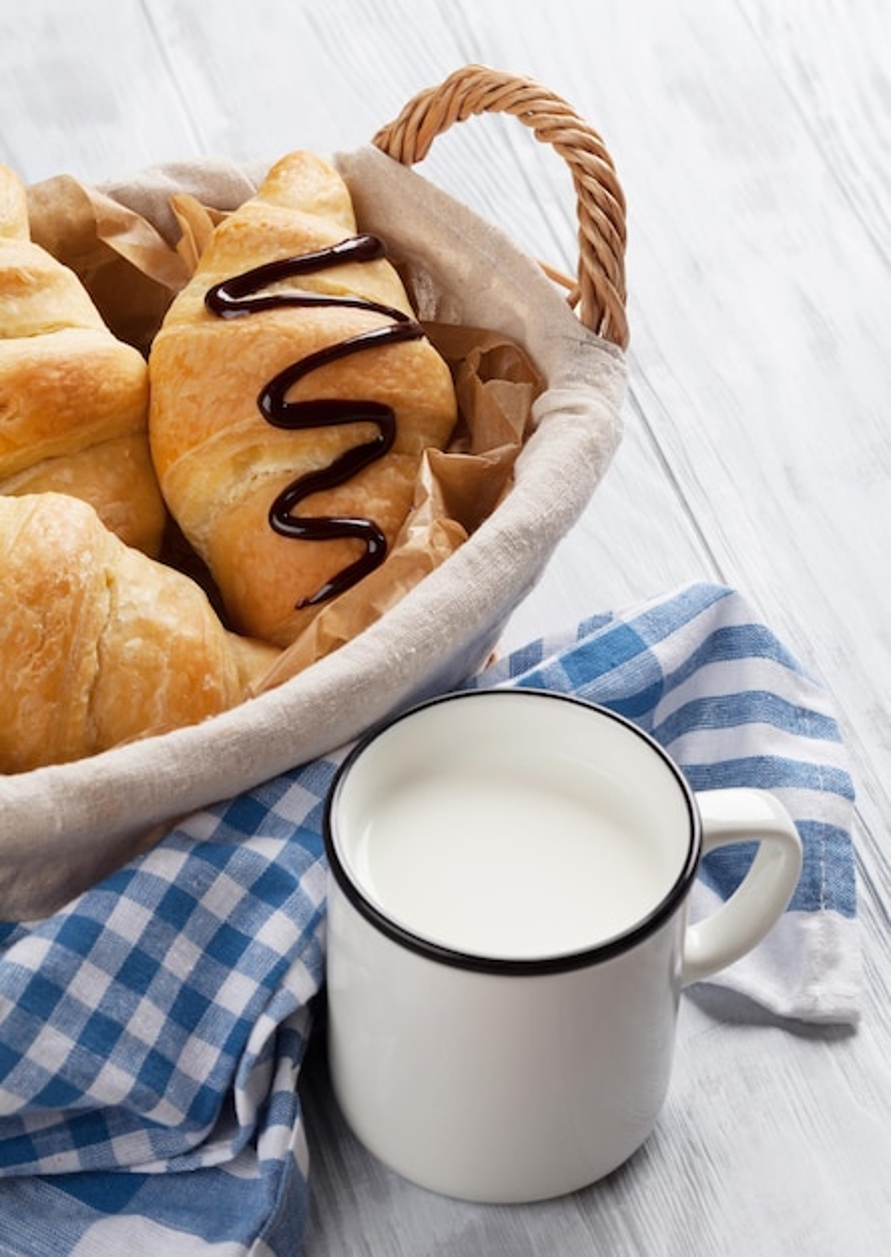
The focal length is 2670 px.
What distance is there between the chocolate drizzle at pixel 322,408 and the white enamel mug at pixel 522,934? About 19.9 centimeters apart.
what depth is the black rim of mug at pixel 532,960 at Looks like 56.2 centimeters.
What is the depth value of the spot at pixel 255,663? It's about 71.1 centimeters away.
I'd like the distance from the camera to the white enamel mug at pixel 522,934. 57.8 centimeters.
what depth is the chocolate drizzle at Depth: 72.3 centimeters.
